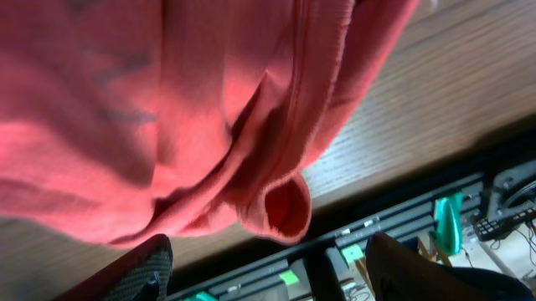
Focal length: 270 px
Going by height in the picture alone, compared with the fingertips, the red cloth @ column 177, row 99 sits higher.
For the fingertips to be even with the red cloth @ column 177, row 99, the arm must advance 0.024 m.
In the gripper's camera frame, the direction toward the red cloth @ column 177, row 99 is up.
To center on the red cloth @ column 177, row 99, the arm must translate left.
